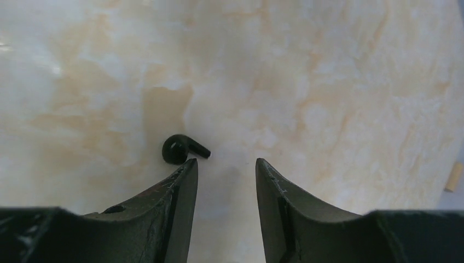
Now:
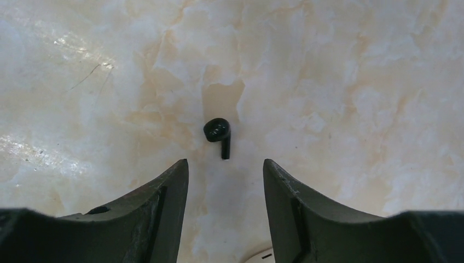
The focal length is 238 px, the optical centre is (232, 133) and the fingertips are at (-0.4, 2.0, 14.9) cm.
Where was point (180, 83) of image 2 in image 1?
[113, 82]
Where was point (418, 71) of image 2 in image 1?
[358, 93]
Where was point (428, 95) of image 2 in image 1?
[365, 115]
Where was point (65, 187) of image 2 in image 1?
out of view
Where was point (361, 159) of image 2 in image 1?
[309, 176]
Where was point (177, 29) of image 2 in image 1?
[113, 15]
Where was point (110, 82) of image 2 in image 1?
[7, 71]
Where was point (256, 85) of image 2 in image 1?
[207, 92]
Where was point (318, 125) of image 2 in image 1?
[269, 140]
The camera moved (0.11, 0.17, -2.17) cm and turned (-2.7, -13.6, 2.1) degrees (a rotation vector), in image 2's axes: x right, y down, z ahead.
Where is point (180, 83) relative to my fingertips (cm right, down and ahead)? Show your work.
Match in image 1: (113, 82)
Lens distortion: small
With the camera's turn undone = (113, 82) rotated by (2.7, 13.6, -2.1) degrees = (175, 78)
Disparity in x = 175 − 180 = -5 px, too small to triangulate
Depth by eye ≈ 15.4 cm
Right of the camera = (x − centre x) × depth / focal length = (180 − 232) × 15.4 / 238 = -3.4 cm
Down from the camera = (y − centre y) × depth / focal length = (83 − 133) × 15.4 / 238 = -3.2 cm
From the fingertips = (right, down, depth) − fingertips = (-3.4, -3.2, 15.4) − (-0.4, 2.0, 14.9) = (-3.0, -5.2, 0.5) cm
Would closing now pinch that exact spot? no
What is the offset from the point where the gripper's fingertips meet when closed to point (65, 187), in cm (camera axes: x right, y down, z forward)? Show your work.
Match in image 1: out of view, so can't triangulate
Depth by eye ≈ 14.4 cm
Right of the camera ≈ -10.3 cm
Down from the camera ≈ 3.3 cm
From the fingertips = (right, down, depth) − fingertips = (-10.3, 3.3, 14.4) − (-0.4, 2.0, 14.9) = (-9.9, 1.3, -0.5) cm
Would closing now pinch that exact spot? no
